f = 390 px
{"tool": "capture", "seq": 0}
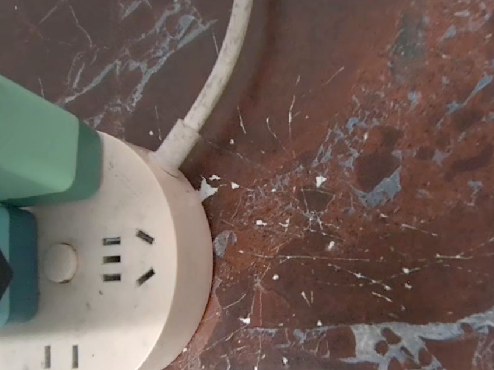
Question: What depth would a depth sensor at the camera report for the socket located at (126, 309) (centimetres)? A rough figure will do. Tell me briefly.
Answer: Close to 15cm.

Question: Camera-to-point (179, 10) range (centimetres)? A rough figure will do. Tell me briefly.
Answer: Close to 20cm.

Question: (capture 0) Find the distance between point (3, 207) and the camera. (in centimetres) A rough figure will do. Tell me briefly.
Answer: Estimated at 16cm.

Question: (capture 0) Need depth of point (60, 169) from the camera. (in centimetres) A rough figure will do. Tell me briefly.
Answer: Roughly 14cm from the viewpoint.

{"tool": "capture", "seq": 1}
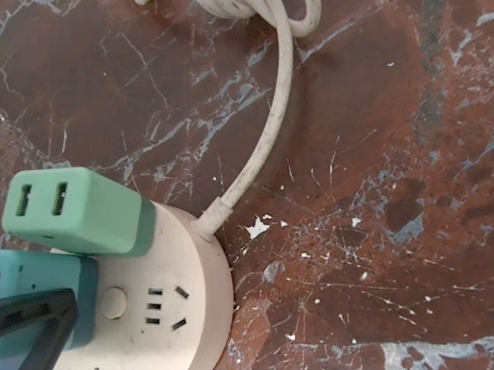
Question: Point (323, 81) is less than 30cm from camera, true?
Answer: Yes.

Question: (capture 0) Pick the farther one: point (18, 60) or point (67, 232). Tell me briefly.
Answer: Point (18, 60) sits farther back.

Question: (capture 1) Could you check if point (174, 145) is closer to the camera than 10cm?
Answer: No.

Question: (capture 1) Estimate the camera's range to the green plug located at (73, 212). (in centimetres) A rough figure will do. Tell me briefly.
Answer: Estimated at 16cm.

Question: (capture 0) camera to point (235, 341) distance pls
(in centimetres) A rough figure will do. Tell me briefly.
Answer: The camera is 16cm from point (235, 341).

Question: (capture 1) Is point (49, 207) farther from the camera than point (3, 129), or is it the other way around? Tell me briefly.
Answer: Point (3, 129).

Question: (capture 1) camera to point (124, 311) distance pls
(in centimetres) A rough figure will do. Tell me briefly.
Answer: Its depth is about 19cm.

